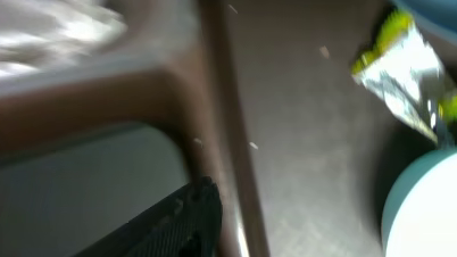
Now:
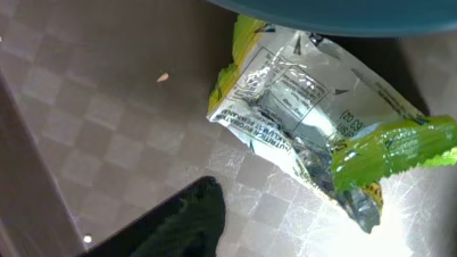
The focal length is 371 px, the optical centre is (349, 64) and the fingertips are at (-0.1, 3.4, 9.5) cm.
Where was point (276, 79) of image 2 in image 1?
[398, 60]
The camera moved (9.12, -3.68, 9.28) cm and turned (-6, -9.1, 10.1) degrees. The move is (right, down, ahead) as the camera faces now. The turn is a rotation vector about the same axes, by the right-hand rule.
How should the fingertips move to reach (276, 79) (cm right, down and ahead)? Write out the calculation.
In image 1: (398, 60)
Lens distortion: small
Corrected for the turn = (398, 60) rotated by (6, 9.1, -10.1) degrees = (455, 6)
Disparity in x = 455 - 276 = 179 px
Pixels from centre = 455 - 349 = 106 px
Depth = (focal length * move right - pixels from centre * move ahead) / disparity = (371 * 9.12 - 106 * 9.28) / 179 = (3383.52 - 983.68) / 179 = 2399.84 / 179 = 13.4 cm
Right of the camera = (x - centre x) * depth / focal length = (276 - 349) * 13.4 / 371 = -2.6 cm
Down from the camera = (y - centre y) * depth / focal length = (79 - 64) * 13.4 / 371 = 0.5 cm
Offset = (right, down, depth) - fingertips = (-2.6, 0.5, 13.4) - (-0.1, 3.4, 9.5) = (-2.5, -2.9, 3.9) cm
Would closing now pinch that exact spot? no
